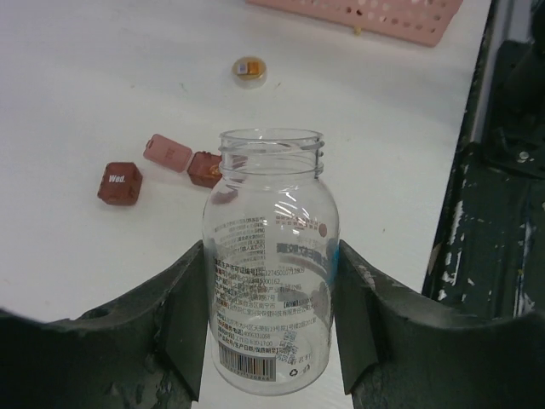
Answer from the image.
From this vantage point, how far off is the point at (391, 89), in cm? 38.1 cm
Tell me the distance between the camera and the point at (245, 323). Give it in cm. 10.9 cm
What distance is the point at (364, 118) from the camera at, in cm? 36.1 cm
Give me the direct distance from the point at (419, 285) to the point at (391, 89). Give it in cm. 22.6 cm
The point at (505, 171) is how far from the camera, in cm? 32.3 cm
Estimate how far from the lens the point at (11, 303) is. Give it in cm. 27.0 cm
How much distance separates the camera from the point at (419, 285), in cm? 27.7 cm
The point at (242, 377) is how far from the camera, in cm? 11.5 cm
